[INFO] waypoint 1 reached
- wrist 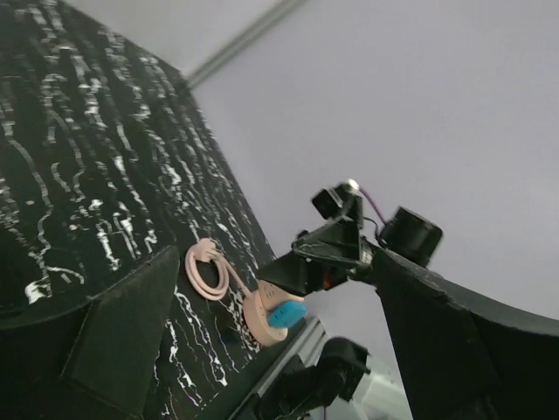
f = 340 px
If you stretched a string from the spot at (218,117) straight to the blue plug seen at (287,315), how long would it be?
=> 59.0 cm
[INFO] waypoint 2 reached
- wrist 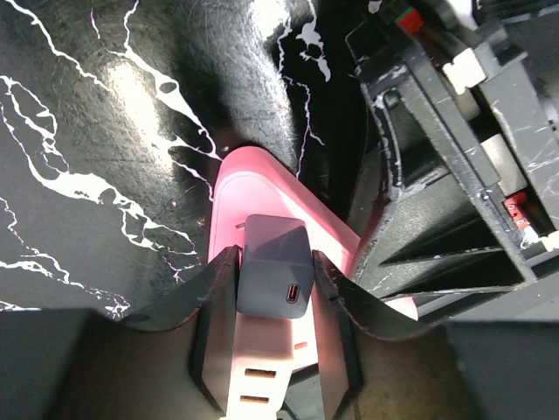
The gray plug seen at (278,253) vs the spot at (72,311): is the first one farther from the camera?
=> Yes
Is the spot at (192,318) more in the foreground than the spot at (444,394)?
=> No
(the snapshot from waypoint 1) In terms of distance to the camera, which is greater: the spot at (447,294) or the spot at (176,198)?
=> The spot at (176,198)
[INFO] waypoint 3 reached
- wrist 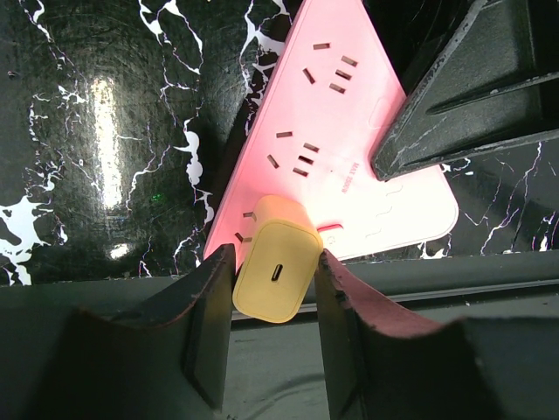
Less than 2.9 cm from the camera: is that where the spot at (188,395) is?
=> No
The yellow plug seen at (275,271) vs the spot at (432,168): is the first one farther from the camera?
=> No
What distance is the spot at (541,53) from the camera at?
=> 13.4 cm
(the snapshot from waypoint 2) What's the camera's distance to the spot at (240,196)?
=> 15.0 cm
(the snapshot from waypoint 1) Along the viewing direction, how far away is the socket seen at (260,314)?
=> 58.7 cm
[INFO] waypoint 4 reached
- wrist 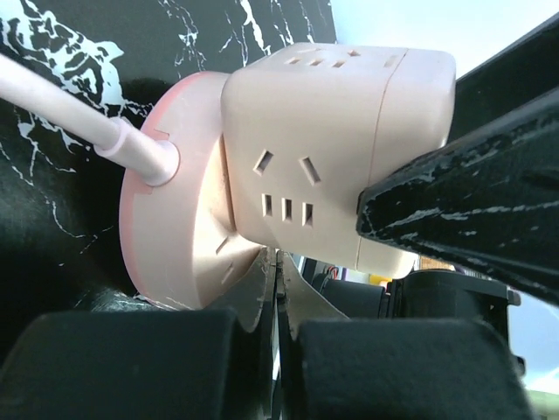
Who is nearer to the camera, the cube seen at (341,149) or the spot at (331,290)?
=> The cube seen at (341,149)
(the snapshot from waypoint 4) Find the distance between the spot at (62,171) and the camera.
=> 9.7 cm
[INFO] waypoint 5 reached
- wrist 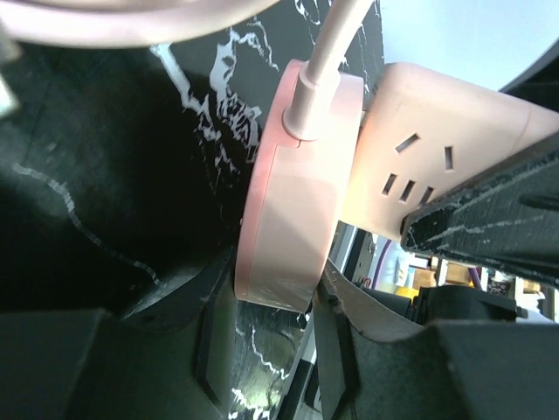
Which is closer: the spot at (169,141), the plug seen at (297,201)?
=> The plug seen at (297,201)
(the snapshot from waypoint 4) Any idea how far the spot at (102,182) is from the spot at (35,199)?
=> 2.1 cm
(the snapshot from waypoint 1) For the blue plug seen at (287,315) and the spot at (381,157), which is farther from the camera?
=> The spot at (381,157)
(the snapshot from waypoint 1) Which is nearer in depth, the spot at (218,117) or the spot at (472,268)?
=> The spot at (472,268)
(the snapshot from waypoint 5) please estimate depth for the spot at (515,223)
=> 9.6 cm
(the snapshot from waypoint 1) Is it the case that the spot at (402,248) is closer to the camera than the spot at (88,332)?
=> No
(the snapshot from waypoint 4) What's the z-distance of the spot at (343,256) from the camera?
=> 10.1 cm
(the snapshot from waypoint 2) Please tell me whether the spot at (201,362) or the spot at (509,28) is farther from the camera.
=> The spot at (509,28)
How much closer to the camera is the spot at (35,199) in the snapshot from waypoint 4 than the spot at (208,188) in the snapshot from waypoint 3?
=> 10.0 cm
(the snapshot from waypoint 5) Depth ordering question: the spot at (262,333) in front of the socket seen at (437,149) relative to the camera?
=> No
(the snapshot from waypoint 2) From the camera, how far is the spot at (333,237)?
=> 15.9 cm
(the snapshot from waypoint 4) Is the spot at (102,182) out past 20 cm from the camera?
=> No
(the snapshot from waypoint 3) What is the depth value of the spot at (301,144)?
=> 16.3 cm
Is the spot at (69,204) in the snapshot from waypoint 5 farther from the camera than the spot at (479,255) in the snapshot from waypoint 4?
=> Yes
